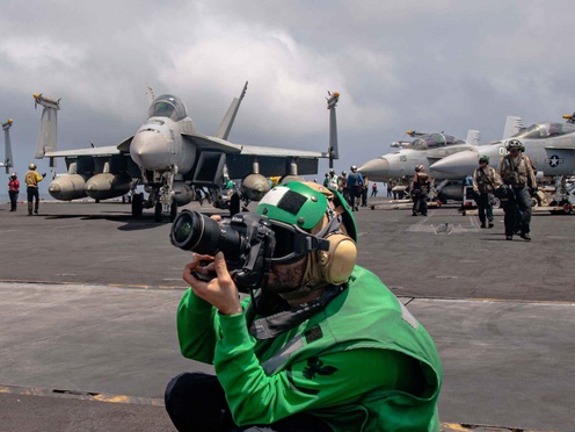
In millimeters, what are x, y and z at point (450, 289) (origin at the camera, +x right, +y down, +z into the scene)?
(1891, 855, 9788)

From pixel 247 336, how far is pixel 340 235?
1.45ft

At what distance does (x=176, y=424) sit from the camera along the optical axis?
9.34ft

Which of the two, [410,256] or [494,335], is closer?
[494,335]

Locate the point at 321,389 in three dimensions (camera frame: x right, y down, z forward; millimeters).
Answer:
(98, 498, 2413)

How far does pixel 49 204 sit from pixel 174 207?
100.0 feet

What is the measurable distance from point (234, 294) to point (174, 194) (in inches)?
901

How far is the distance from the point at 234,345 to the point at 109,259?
37.5 feet

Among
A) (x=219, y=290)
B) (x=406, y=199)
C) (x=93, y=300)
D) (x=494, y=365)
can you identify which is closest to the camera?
(x=219, y=290)

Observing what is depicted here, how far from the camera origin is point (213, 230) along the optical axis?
234cm

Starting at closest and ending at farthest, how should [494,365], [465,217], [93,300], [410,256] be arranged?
[494,365] → [93,300] → [410,256] → [465,217]

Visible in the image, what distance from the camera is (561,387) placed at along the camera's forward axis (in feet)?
17.1

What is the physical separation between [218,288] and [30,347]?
4.58 metres

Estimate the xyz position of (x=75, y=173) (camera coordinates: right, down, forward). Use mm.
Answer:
(-7987, -1568, 32629)

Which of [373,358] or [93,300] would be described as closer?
[373,358]

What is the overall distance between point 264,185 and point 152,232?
15.1 m

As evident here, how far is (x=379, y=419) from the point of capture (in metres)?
2.50

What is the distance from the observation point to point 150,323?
7455mm

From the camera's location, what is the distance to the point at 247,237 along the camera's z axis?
7.97ft

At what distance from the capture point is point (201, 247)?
7.61 feet

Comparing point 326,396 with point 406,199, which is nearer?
point 326,396

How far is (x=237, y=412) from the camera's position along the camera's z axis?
2361 mm

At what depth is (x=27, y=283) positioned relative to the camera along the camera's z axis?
10201 millimetres
